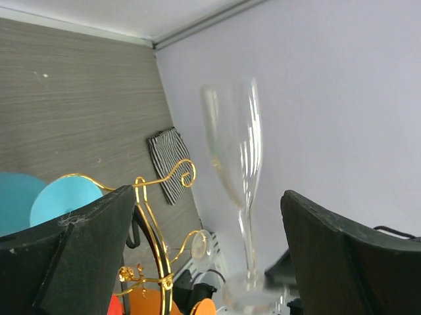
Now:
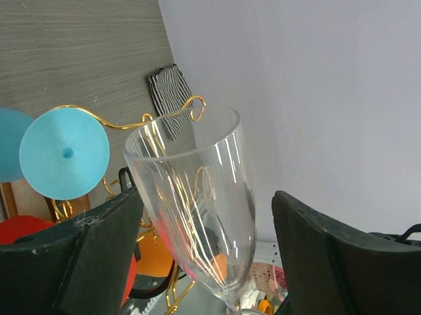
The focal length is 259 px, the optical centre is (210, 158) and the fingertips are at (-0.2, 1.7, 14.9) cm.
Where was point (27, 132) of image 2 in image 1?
[39, 196]
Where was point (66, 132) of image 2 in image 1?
[69, 195]
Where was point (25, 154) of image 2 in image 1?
[35, 216]
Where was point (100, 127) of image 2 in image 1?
[98, 191]
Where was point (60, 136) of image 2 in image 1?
[65, 198]
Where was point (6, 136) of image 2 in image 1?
[19, 199]
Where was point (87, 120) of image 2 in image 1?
[88, 185]
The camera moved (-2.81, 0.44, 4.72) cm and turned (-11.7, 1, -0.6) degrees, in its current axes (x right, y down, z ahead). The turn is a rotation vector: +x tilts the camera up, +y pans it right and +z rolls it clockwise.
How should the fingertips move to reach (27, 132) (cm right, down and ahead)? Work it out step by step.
Same point in image 1: (39, 196)
Lens distortion: small
Without the rotation = (39, 196) rotated by (11.7, -1, 0.6) degrees = (34, 141)
Disparity in y = 141 - 132 = 9 px, too small to triangulate
Estimated depth ≈ 17.9 cm
Right of the camera ≈ -12.9 cm
Down from the camera ≈ -1.9 cm
From the fingertips = (right, down, depth) - fingertips = (-12.9, -1.9, 17.9) - (-0.2, 1.7, 14.9) = (-12.7, -3.6, 3.0) cm
If I closed now, would that point be between the fingertips? no
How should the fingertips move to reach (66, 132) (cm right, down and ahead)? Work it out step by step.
Same point in image 1: (69, 195)
Lens distortion: small
Without the rotation = (69, 195) rotated by (11.7, -1, 0.6) degrees = (64, 140)
Disparity in y = 140 - 132 = 8 px, too small to triangulate
Estimated depth ≈ 20.6 cm
Right of the camera ≈ -11.6 cm
Down from the camera ≈ -2.1 cm
From the fingertips = (right, down, depth) - fingertips = (-11.6, -2.1, 20.6) - (-0.2, 1.7, 14.9) = (-11.4, -3.8, 5.7) cm
If I closed now, would that point be between the fingertips? no
